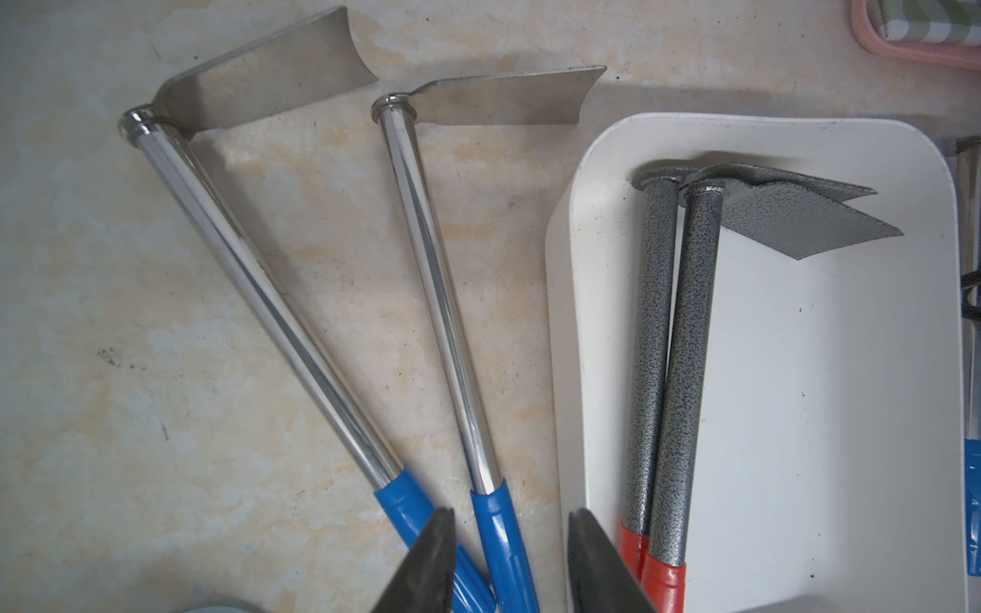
The speckled rough-coated shaft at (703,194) stays put; if you carried the blade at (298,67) there, would you move it right or left across the image? Answer: right
In image coordinates, must the blade move up or down to reach the speckled rough-coated shaft? Answer: down
